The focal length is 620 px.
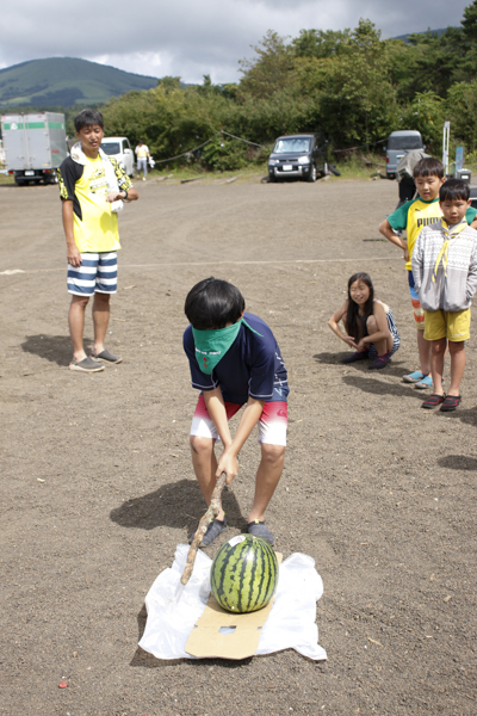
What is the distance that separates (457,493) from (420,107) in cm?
3370

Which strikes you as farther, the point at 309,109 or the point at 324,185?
the point at 309,109

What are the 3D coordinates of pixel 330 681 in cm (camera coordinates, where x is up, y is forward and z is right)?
(-134, 255, 38)

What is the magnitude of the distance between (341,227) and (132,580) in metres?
13.1

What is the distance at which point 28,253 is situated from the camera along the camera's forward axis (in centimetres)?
1302

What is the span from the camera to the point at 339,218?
54.3ft

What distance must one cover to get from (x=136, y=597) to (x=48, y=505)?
3.71ft

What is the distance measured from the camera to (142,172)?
115 feet

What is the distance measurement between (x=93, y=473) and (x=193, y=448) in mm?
1238

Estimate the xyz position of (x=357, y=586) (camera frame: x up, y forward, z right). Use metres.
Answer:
(-1.15, 3.11, 0.60)

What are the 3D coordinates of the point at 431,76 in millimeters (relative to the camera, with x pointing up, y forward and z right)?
(28504, 62656, 19547)

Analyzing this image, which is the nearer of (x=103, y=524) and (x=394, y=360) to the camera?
(x=103, y=524)

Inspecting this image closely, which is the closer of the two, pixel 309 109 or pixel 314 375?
pixel 314 375

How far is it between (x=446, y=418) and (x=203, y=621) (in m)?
2.94

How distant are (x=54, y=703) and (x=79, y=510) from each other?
1.48m

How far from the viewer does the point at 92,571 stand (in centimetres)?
329

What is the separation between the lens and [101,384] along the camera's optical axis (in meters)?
6.02

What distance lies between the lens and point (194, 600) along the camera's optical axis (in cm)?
305

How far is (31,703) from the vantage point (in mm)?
2510

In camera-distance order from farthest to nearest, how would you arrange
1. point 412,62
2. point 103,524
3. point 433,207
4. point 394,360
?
point 412,62 → point 394,360 → point 433,207 → point 103,524

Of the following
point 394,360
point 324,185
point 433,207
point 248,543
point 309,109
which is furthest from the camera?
point 309,109

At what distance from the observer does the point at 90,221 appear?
616 centimetres

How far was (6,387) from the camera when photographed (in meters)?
6.02
